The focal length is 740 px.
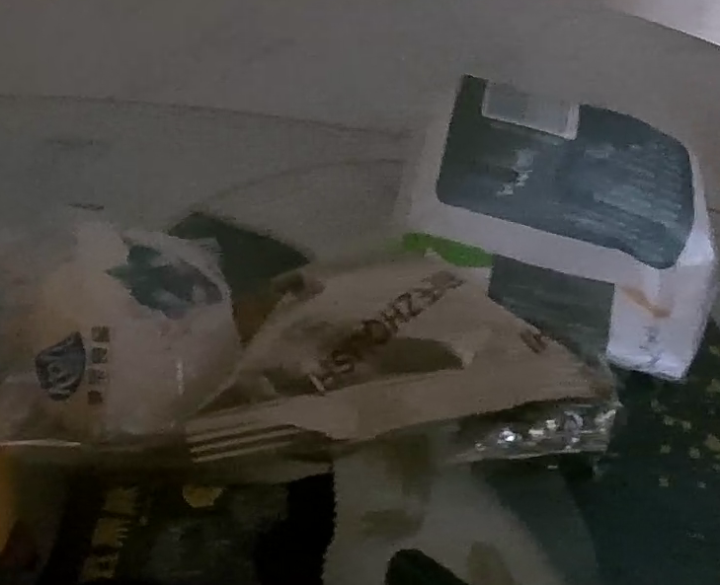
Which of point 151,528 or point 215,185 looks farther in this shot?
point 215,185

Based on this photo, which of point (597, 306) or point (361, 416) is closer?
point (361, 416)

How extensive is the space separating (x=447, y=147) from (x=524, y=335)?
96 mm

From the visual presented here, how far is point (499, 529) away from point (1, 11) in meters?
0.43

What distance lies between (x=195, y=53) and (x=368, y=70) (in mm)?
95

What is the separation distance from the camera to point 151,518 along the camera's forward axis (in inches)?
6.00

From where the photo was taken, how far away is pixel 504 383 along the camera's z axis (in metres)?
0.15

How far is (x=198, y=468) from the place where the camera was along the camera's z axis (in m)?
0.16

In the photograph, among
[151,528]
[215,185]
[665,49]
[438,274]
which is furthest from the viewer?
[665,49]

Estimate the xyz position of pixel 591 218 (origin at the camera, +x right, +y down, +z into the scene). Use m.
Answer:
(0.078, -0.026, 0.240)

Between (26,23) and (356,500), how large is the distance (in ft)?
1.21

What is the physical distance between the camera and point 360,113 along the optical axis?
35.4cm

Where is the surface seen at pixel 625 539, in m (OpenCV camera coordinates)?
(0.081, 0.068, 0.199)

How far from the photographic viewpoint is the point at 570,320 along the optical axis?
238 mm

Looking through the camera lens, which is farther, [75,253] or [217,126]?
[217,126]

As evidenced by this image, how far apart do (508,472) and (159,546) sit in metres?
0.11

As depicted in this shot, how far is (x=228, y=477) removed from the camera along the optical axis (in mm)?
161

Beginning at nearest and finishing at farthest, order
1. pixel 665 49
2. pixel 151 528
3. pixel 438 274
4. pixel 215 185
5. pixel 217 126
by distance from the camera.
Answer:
pixel 151 528, pixel 438 274, pixel 215 185, pixel 217 126, pixel 665 49

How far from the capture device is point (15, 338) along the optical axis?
0.550 ft

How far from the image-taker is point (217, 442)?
15.6 centimetres

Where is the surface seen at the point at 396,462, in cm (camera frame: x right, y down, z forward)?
(1.1, 4.8, 20.6)

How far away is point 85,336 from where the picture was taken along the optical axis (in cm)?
16.1

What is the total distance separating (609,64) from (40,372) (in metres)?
0.43
